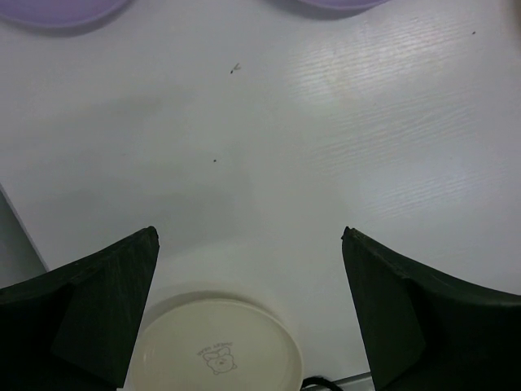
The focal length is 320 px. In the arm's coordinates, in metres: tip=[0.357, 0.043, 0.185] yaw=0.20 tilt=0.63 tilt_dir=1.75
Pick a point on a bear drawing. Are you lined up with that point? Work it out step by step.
Bear drawing: pixel (220, 360)
Going straight down, the gripper lands at: (252, 172)
Gap right in the image ~ -0.044 m
Gap up in the image ~ -0.230 m
Image right, in the arm's axes = (cos(yaw), sin(yaw)) = (cos(0.20), sin(0.20)) = (0.980, 0.199)
Image up, in the arm's axes = (-sin(yaw), cos(yaw)) = (-0.199, 0.980)
Move = gap right * image right + gap up * image up = -0.044 * (0.980, 0.199) + (-0.230) * (-0.199, 0.980) = (0.003, -0.234) m
New position = tip + move = (0.357, 0.043) + (0.003, -0.234) = (0.360, -0.191) m
Length of the move = sqrt(0.003**2 + (-0.234)**2) = 0.234 m
Lined up (within 0.02 m)? 0.234 >= 0.02, so no
